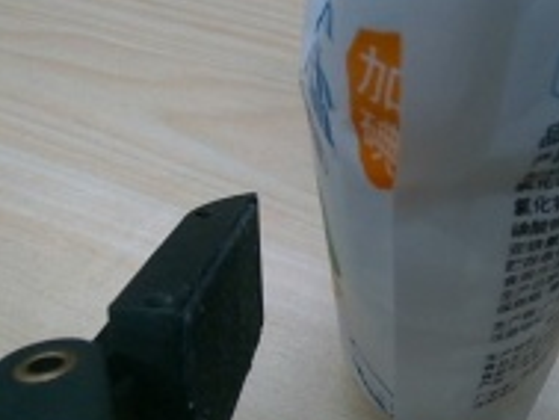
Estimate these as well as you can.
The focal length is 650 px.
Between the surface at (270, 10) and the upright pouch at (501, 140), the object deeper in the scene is the surface at (270, 10).
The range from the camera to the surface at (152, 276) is 0.077 m.
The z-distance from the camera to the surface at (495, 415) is 0.112 m.
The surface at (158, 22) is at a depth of 0.265 m.
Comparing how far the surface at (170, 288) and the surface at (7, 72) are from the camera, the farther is the surface at (7, 72).
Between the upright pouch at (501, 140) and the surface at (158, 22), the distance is 0.227 m.
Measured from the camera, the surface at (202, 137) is 0.221 m away.
